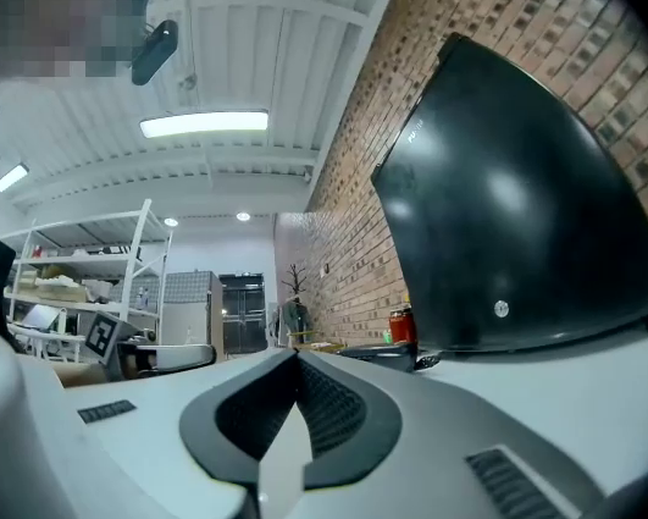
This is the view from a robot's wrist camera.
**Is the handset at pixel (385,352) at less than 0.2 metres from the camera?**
No.

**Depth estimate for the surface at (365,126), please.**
Seen from the camera, the surface at (365,126) lies at a depth of 1.11 metres.

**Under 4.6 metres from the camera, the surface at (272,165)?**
Yes.

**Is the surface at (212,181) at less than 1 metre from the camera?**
No.

